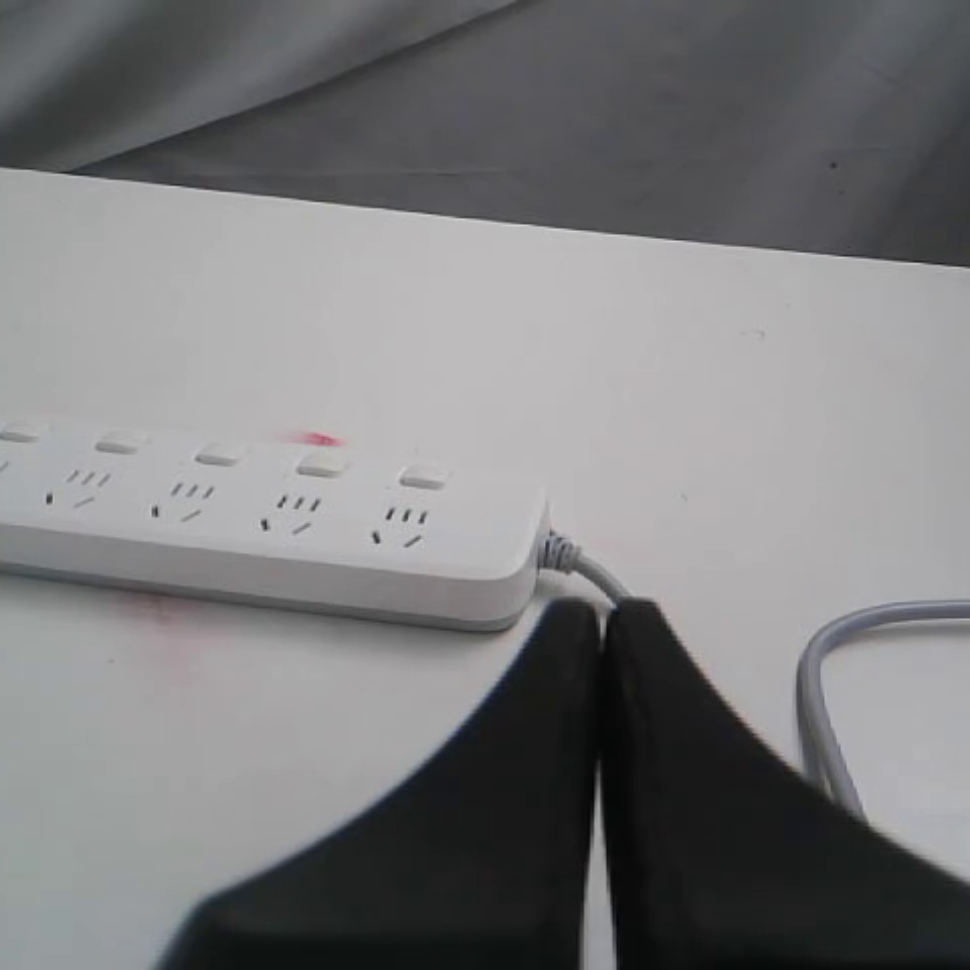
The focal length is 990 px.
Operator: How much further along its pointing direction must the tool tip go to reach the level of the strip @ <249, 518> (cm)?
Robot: Around 24.7 cm.
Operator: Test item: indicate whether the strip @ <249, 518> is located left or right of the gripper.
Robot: Left.
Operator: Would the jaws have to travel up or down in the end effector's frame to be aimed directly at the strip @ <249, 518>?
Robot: Down.
